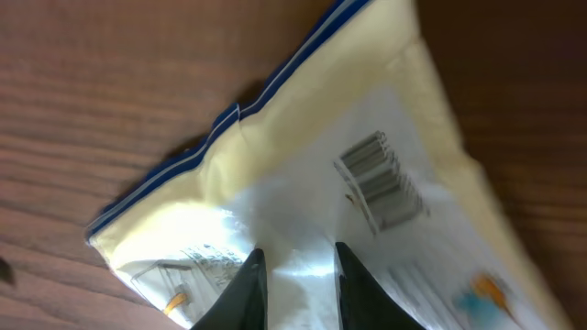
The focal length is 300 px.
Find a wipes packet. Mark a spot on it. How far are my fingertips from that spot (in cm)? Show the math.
Where the fingertips would meet: at (290, 272), depth ≈ 9.5 cm
Wipes packet: at (328, 164), depth ≈ 11.6 cm
Forward = object depth - fingertip depth = 11.6 - 9.5 = 2.1 cm
Right of the fingertips ≈ 1.5 cm
Down from the fingertips ≈ -3.5 cm
Distance = √(forward² + right² + down²) = √(2.1² + 1.5² + (-3.5)²) = 4.3 cm
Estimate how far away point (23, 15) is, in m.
0.115
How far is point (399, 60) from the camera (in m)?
0.106
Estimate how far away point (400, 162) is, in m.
0.115
